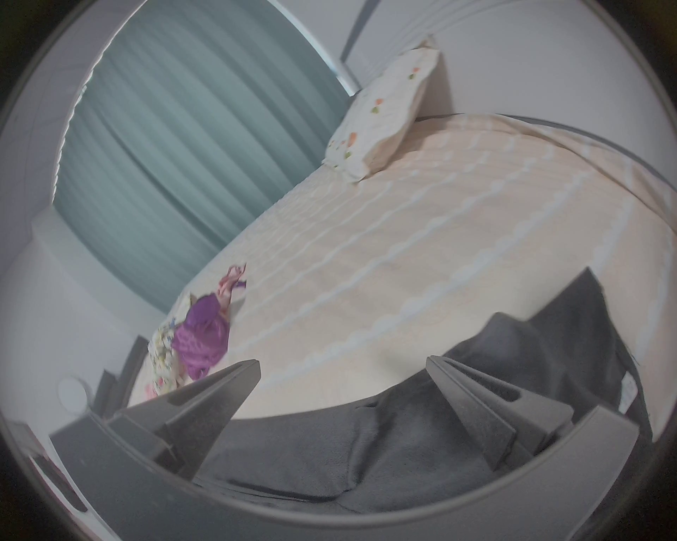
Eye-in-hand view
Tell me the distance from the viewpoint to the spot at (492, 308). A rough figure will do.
11 centimeters.
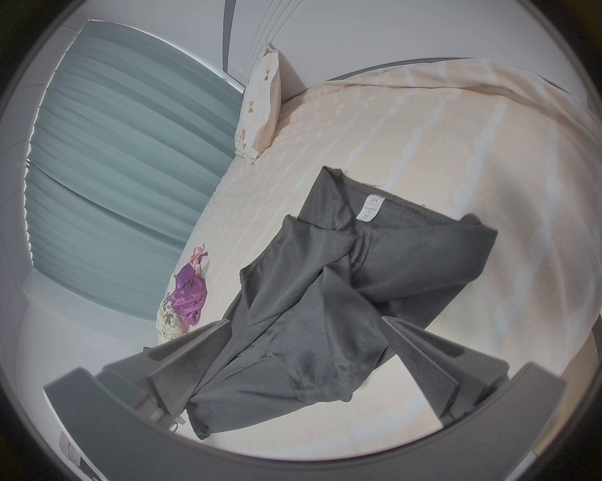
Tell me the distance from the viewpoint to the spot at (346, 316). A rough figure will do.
12 centimeters.
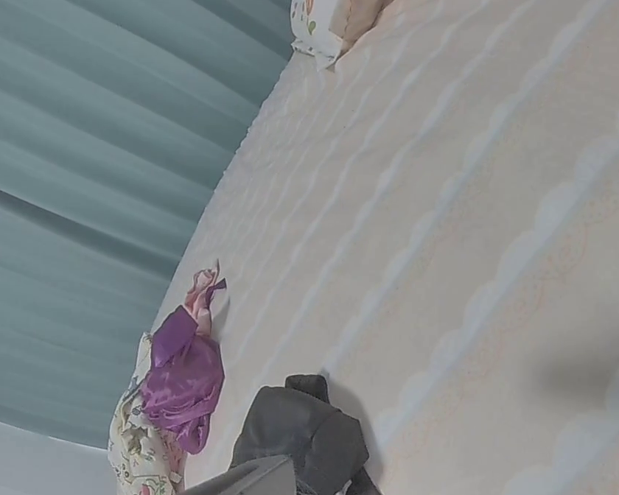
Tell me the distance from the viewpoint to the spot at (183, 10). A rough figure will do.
136 centimeters.
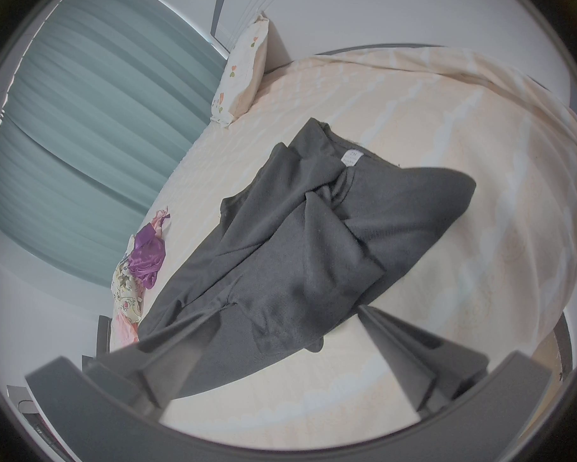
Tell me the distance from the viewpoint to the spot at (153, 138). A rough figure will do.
101 centimeters.
